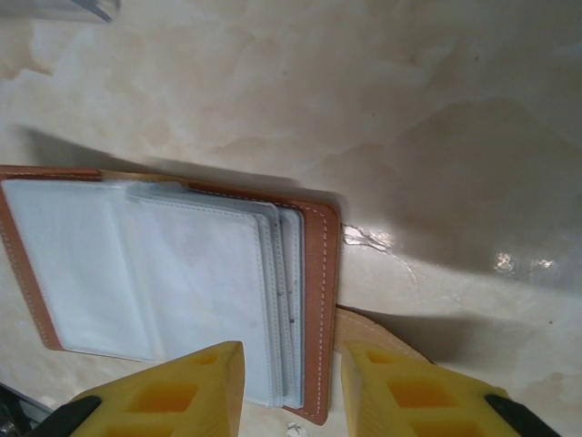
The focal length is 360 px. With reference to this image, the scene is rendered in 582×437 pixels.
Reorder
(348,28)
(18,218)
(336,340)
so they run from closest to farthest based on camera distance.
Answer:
(348,28), (336,340), (18,218)

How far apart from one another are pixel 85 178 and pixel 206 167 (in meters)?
0.056

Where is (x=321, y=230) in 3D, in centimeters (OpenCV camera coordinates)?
(1.0, 0.3, 11.5)

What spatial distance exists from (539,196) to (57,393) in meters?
0.349

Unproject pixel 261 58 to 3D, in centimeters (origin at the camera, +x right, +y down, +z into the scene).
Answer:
(-0.9, -4.8, 10.5)

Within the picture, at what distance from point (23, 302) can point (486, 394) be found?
28.4cm

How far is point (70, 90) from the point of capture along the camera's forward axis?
14.2 cm

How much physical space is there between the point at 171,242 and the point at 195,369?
7.0 cm

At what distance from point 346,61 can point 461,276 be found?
0.232 feet

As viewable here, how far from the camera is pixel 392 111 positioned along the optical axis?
0.096 meters

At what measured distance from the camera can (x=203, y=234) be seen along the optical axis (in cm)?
12.7

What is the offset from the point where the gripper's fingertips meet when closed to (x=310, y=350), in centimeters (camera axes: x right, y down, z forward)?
(0.7, 1.4, 4.5)

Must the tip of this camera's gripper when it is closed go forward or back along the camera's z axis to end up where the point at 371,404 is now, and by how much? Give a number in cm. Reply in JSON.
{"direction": "back", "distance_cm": 3.1}

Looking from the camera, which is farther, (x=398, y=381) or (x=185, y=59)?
(x=185, y=59)

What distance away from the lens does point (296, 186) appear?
11.8 cm

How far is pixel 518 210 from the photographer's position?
0.307 feet

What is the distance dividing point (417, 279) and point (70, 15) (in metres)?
0.152

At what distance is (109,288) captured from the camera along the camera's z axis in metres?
0.164

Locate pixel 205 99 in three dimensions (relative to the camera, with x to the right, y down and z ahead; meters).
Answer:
(-0.028, -0.041, 0.119)

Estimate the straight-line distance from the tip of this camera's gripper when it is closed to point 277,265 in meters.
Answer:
0.036

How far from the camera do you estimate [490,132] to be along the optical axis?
0.292 ft

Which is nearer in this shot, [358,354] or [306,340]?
[358,354]

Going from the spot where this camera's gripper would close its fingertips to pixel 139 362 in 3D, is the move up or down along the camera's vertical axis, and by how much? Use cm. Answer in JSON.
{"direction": "down", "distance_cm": 4.7}

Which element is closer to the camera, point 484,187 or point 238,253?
point 484,187

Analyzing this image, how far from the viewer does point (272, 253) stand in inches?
4.77

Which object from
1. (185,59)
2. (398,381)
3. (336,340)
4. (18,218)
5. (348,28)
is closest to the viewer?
(398,381)

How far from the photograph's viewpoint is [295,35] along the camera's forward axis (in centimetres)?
9.9
